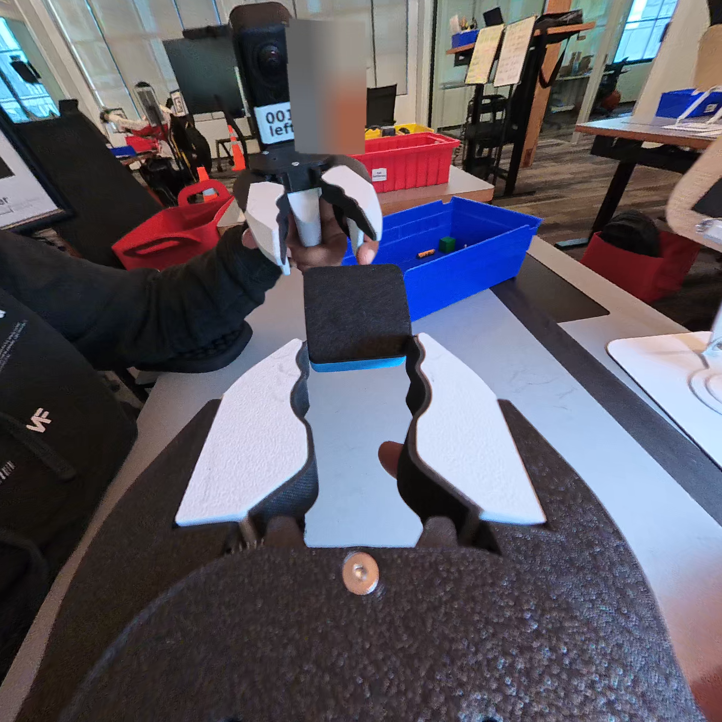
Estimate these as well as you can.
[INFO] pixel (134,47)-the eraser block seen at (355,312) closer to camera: the eraser block seen at (355,312)
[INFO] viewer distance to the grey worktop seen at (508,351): 423 millimeters
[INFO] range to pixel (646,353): 390 millimeters
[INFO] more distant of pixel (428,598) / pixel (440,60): pixel (440,60)
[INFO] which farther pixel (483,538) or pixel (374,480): pixel (374,480)
